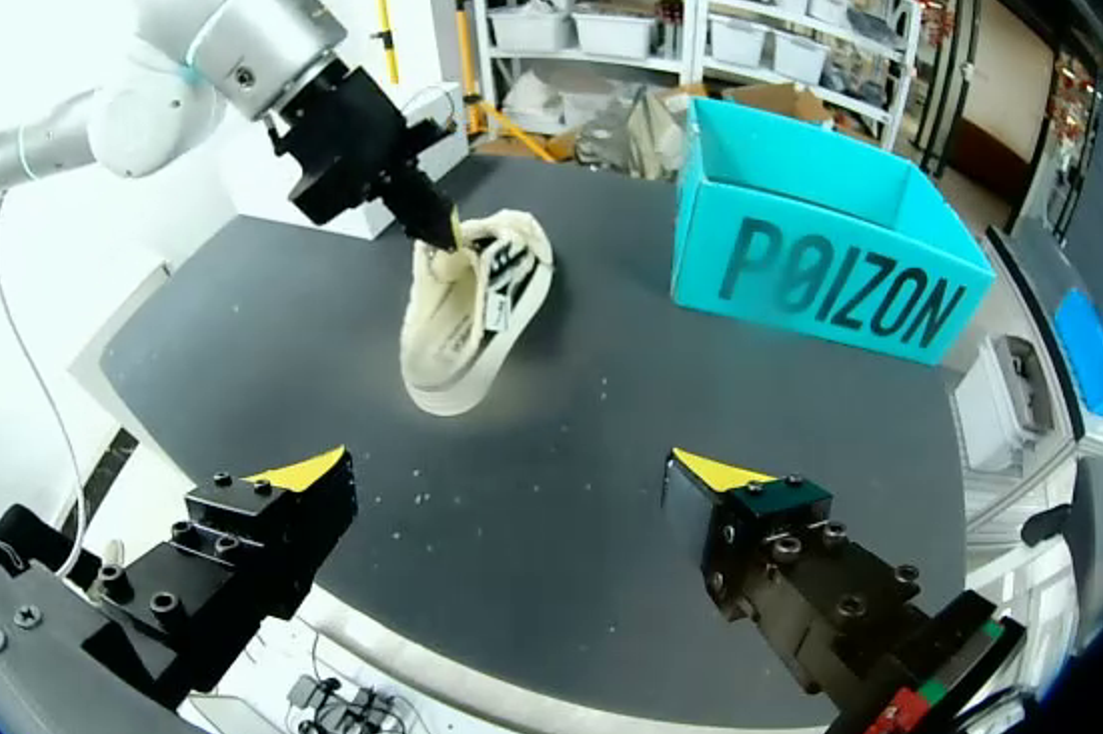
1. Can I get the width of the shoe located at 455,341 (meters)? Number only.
0.12
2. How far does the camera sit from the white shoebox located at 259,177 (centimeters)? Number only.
59
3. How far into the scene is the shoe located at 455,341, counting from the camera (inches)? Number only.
15
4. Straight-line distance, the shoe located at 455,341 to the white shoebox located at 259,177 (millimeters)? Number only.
484
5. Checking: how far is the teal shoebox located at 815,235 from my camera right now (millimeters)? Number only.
317
